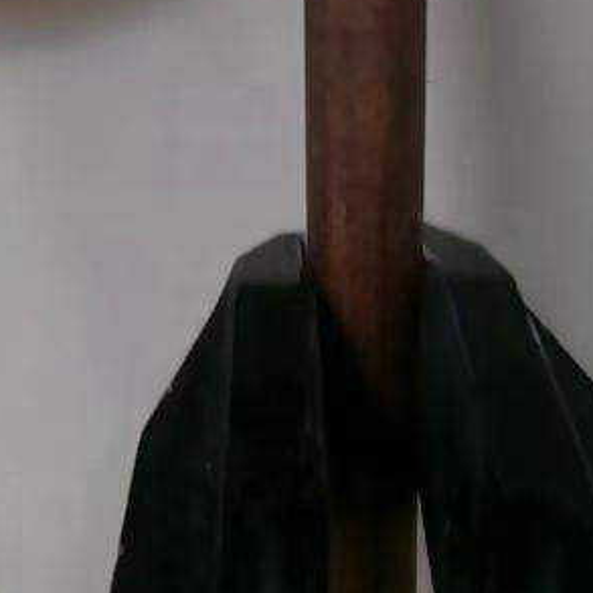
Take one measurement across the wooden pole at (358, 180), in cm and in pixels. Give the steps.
Physical span ≈ 1.1 cm
Opposite edges: (308, 180), (421, 180)
Span in the image = 421 - 308 = 113 px
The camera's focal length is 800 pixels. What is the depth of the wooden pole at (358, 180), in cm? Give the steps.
Depth = focal length · physical span / span in the image = 800 · 1.1 / 113 = 7.8 cm
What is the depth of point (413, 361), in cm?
7.8
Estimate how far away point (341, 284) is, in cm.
7.7
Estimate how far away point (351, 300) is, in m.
0.08
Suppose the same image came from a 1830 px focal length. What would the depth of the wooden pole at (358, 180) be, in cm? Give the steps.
Depth = focal length · physical span / span in the image = 1830 · 1.1 / 113 = 17.8 cm
